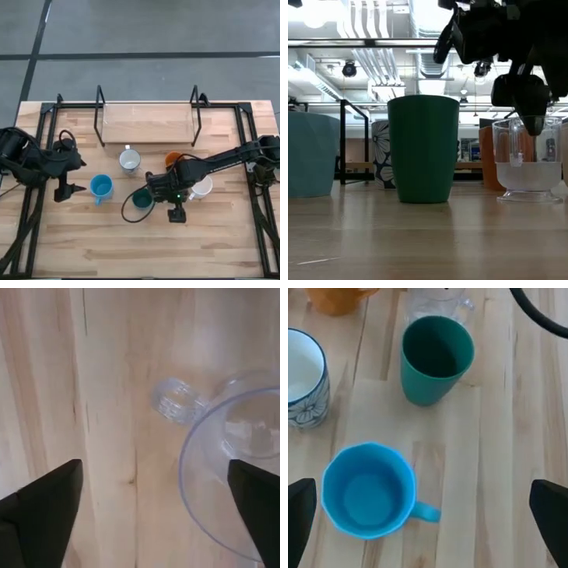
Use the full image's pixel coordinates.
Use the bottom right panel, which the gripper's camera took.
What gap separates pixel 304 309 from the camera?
0.425m

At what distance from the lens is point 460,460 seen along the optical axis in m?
0.398

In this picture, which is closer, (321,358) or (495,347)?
(321,358)

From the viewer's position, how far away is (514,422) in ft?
1.409

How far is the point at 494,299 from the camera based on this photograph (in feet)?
1.612

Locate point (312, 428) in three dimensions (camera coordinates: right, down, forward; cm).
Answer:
(-14.7, 0.0, 37.4)

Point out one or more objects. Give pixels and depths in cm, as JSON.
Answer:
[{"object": "blue mug", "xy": [369, 492], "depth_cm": 35.7}]

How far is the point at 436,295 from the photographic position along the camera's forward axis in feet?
1.554

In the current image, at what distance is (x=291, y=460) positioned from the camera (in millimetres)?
357

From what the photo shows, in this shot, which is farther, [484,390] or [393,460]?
[484,390]

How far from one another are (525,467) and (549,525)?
0.325 meters

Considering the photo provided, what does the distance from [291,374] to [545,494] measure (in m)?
0.287

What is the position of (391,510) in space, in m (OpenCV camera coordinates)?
(-0.044, 0.098, 0.353)

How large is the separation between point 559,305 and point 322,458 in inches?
17.14

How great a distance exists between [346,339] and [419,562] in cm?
30.9

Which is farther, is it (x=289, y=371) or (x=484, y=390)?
(x=484, y=390)

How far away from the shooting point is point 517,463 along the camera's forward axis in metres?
0.411

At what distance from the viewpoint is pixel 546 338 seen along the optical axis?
0.485m
